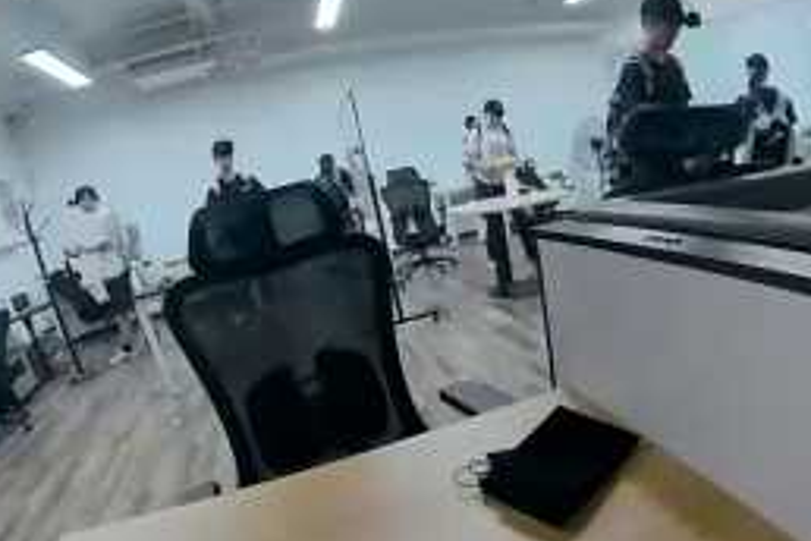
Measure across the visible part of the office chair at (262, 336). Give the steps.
True size ≈ 47.5 cm
Edges: (189, 360), (387, 298)
Size in pixels = sqrt((387 - 189)^2 + (360 - 298)^2) = 207 px
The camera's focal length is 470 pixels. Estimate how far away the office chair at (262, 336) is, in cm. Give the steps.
Distance = focal length * true size / size in pixels = 470 * 47.5 / 207 = 107.9 cm
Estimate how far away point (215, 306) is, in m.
1.006
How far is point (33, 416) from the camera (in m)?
3.408
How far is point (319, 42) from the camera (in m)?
5.066
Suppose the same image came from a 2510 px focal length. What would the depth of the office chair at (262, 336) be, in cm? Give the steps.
Distance = focal length * true size / size in pixels = 2510 * 47.5 / 207 = 576.0 cm
